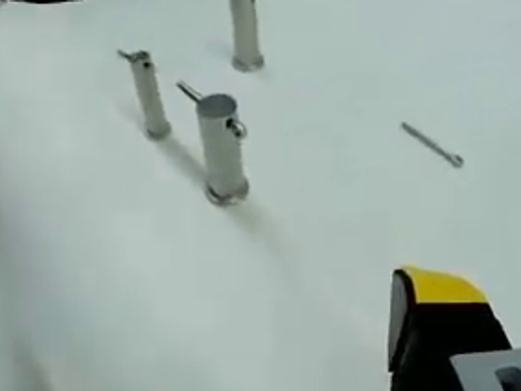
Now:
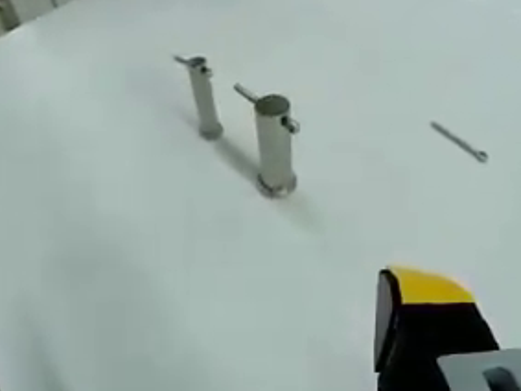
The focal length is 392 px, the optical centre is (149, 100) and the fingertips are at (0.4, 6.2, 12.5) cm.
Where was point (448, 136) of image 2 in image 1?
[419, 138]
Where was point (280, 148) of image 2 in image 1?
[227, 153]
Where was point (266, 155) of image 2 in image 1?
[211, 161]
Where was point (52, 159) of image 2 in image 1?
out of view
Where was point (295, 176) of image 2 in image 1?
[246, 182]
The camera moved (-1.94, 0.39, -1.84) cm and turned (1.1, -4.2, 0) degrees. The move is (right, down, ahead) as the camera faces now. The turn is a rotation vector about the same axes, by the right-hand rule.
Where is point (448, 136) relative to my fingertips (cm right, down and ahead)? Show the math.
Match in image 1: (419, 138)
Lens distortion: too large to triangulate
Depth ~ 21.7 cm
Right of the camera ~ 21.1 cm
Down from the camera ~ 2.5 cm
From the fingertips = (right, down, depth) - fingertips = (21.1, 2.5, 21.7) - (0.4, 6.2, 12.5) = (20.7, -3.7, 9.2) cm
Between the fingers? no
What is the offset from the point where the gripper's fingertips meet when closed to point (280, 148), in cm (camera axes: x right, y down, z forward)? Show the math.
Match in image 1: (227, 153)
Lens distortion: too large to triangulate
Depth ~ 20.6 cm
Right of the camera ~ 7.2 cm
Down from the camera ~ 2.6 cm
From the fingertips = (right, down, depth) - fingertips = (7.2, 2.6, 20.6) - (0.4, 6.2, 12.5) = (6.8, -3.6, 8.1) cm
Between the fingers? no
